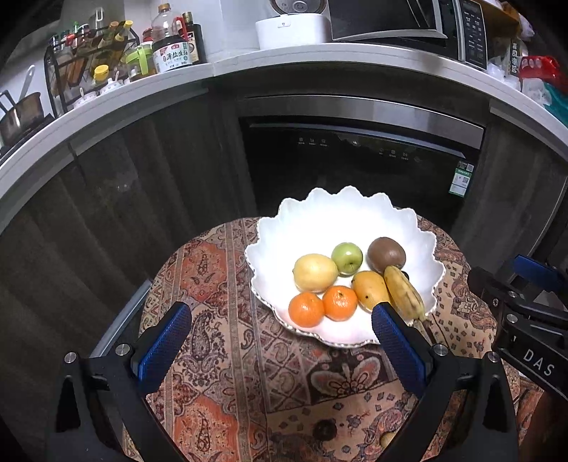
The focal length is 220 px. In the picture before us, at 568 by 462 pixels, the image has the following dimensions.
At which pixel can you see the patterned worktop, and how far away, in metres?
[227, 356], 0.253 metres

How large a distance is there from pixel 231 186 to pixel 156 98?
0.365 metres

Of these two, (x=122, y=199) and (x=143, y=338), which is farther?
(x=122, y=199)

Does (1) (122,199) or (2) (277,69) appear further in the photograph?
(2) (277,69)

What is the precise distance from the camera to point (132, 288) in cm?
39.1

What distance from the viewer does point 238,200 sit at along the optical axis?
699mm

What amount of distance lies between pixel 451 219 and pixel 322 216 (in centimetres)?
35.9

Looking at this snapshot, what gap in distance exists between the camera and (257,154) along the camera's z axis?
58.2cm

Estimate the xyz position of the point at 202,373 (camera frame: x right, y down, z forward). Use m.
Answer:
(-0.108, 0.188, 0.233)

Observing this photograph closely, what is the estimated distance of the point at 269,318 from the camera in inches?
11.67

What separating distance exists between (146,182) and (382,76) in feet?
1.694

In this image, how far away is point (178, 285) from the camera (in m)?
0.350

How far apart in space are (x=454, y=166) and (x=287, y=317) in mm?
458

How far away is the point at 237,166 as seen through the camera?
62.9 cm

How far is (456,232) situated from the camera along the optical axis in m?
0.451

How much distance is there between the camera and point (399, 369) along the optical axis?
7.0cm

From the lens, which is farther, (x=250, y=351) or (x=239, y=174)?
(x=239, y=174)

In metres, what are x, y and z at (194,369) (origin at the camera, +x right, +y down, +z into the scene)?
(-0.122, 0.186, 0.238)
